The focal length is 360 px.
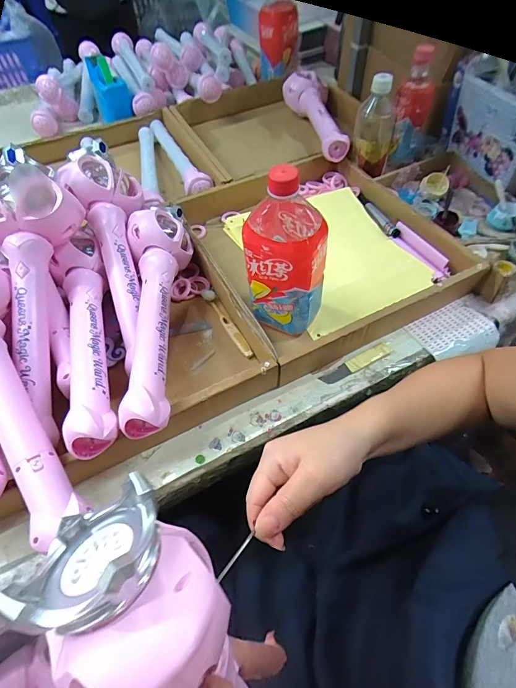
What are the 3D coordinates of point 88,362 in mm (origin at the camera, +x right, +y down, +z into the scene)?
(-185, 20, 397)

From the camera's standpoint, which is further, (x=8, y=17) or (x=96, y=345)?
(x=8, y=17)

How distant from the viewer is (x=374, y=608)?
357 mm

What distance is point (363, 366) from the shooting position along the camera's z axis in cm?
48.5

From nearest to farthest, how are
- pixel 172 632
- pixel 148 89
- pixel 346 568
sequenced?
pixel 172 632, pixel 346 568, pixel 148 89

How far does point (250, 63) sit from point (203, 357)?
0.900m

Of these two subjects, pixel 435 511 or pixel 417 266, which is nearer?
pixel 435 511

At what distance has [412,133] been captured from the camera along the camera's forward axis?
0.669 m

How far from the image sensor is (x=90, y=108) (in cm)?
88.4

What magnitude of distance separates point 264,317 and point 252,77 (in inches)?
32.49

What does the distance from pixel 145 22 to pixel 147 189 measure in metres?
1.699

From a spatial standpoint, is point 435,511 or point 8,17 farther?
point 8,17

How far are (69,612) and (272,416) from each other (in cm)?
31.3

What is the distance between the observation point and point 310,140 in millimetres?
766

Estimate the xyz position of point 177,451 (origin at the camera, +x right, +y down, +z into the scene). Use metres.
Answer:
(-0.095, 0.127, 0.429)

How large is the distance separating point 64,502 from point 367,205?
63.4cm

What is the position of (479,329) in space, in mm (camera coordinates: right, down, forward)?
(313, -21, 515)

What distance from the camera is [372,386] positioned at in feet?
1.569

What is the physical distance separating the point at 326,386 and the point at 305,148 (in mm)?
562

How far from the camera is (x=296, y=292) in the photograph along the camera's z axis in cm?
43.2

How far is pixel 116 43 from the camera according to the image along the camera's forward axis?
942 mm

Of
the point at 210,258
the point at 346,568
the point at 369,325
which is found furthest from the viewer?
the point at 210,258

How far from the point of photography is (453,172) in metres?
0.706
